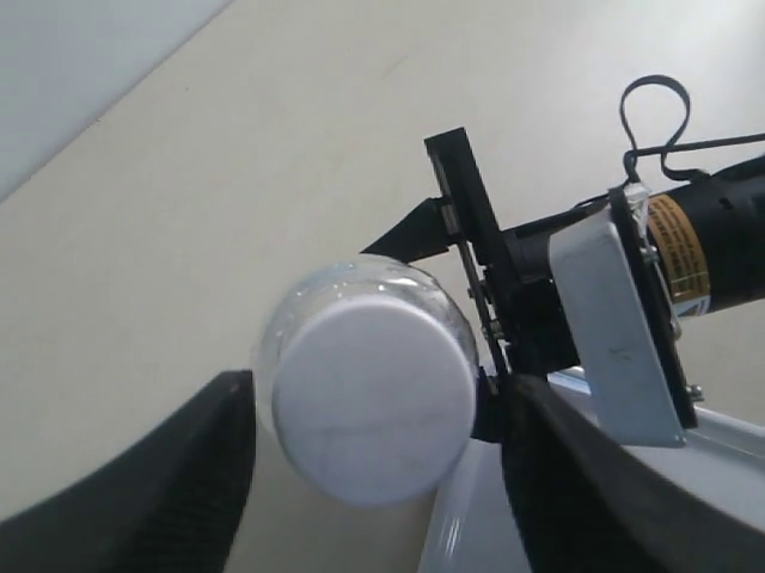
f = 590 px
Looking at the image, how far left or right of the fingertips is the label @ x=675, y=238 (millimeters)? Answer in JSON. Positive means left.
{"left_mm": -116}
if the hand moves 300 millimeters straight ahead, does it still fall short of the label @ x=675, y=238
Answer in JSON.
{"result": false}
